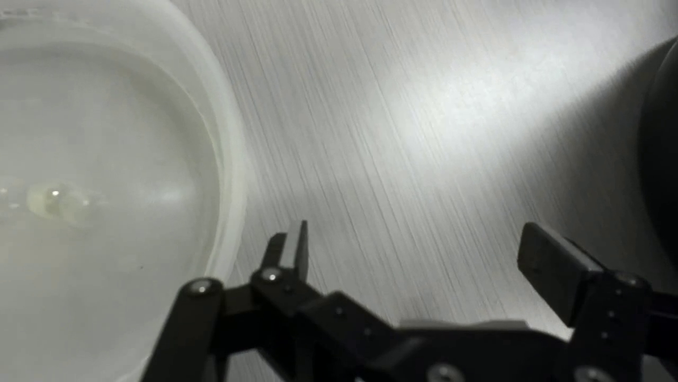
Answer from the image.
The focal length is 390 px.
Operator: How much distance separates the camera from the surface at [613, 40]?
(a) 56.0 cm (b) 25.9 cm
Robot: (b)
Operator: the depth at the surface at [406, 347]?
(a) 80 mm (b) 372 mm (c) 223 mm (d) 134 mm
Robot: (a)
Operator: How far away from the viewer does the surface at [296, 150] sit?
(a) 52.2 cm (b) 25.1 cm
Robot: (b)
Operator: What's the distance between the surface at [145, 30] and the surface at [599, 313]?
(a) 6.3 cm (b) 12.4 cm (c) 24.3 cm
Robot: (c)
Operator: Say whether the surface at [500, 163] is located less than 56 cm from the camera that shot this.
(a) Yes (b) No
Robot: (a)
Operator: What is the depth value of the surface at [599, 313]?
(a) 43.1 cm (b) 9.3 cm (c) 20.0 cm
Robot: (b)
